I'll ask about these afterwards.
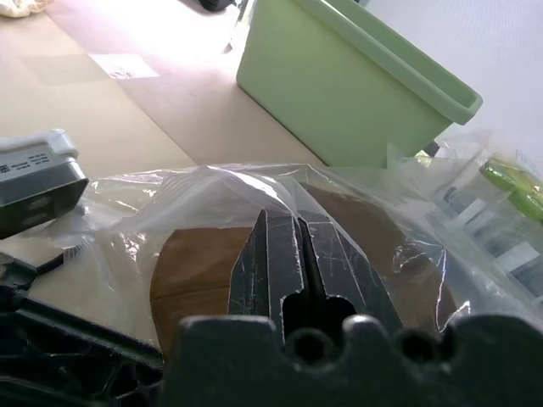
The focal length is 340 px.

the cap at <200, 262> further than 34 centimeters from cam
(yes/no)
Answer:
no
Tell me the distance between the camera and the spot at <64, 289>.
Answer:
roughly 14.6 centimeters
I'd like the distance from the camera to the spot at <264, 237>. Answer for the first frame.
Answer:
roughly 7.8 centimeters
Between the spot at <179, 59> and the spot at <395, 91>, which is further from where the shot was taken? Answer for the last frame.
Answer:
the spot at <179, 59>
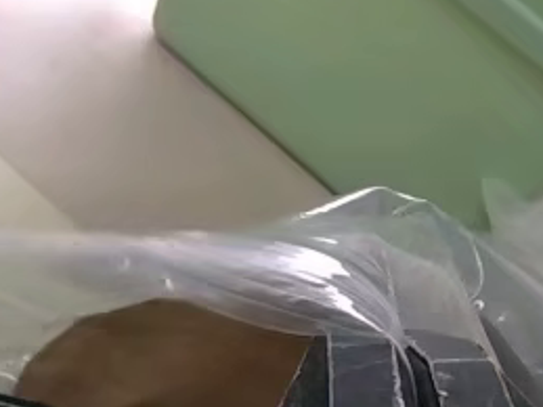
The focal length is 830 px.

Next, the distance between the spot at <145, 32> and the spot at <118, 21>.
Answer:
roughly 1.5 centimeters
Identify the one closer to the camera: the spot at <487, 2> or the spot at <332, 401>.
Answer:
the spot at <332, 401>
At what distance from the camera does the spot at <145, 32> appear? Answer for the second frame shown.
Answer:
roughly 46.9 centimeters
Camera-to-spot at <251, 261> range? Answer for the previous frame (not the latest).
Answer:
roughly 7.3 centimeters
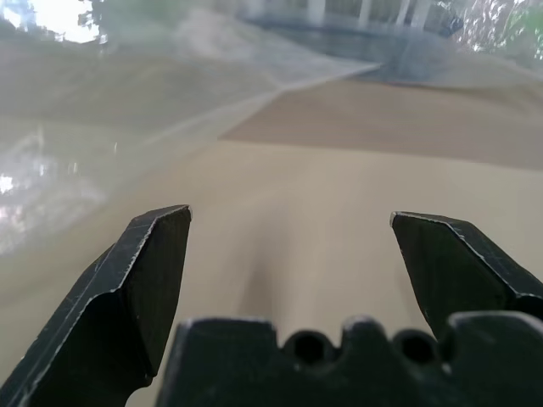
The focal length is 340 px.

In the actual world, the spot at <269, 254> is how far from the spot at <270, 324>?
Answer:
roughly 7.9 centimeters
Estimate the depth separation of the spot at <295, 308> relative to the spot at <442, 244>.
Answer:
roughly 4.8 centimeters
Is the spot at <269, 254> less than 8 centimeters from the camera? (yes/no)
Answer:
no
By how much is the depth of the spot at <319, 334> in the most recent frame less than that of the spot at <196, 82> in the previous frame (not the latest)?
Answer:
38.9 centimeters
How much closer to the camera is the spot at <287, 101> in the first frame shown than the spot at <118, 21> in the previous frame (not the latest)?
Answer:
8.8 centimeters
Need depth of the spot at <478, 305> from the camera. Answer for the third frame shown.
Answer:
roughly 6.6 centimeters
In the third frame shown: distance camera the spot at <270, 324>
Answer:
roughly 6.1 centimeters
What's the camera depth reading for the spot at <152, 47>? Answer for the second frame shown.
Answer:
roughly 46.0 centimeters
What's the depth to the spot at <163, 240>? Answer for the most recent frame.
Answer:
roughly 7.7 centimeters
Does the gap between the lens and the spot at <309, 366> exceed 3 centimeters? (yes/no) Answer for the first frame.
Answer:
yes
